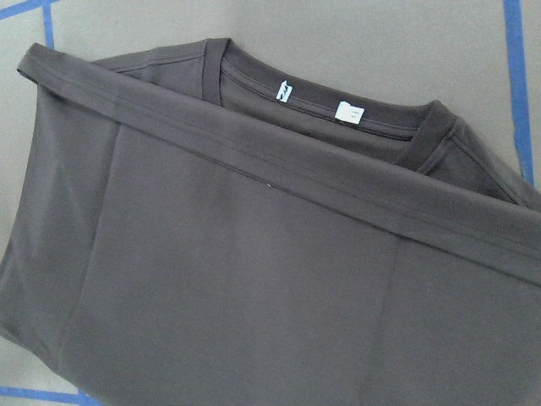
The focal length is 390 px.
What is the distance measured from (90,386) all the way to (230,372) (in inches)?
5.51

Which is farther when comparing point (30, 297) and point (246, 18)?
point (30, 297)

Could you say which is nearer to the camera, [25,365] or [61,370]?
[61,370]

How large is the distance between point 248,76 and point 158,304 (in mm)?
210

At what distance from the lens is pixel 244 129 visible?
1.020 ft

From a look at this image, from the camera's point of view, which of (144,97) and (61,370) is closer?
(144,97)

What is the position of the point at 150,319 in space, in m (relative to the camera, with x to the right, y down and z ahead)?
(-0.107, 0.104, 0.345)

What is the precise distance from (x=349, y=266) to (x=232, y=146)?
131 millimetres

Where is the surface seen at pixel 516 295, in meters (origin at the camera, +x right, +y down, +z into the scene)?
(0.157, 0.060, 0.250)

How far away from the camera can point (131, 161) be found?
0.351 metres

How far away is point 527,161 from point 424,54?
0.100m

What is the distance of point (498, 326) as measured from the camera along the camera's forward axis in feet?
0.838

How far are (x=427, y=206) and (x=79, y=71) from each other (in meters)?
0.324

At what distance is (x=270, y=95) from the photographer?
0.312 m

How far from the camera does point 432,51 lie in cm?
27.4

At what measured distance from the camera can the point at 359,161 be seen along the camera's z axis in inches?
10.97

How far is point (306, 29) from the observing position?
0.988 feet

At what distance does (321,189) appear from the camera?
29.4 centimetres

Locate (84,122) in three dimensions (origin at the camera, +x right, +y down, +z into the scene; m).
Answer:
(-0.175, -0.075, 0.367)

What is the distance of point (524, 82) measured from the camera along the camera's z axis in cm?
25.6

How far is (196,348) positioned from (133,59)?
25.6 centimetres

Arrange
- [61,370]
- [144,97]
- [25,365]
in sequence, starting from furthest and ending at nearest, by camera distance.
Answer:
[25,365]
[61,370]
[144,97]

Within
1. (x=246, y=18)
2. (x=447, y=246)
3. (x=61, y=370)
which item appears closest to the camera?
(x=447, y=246)
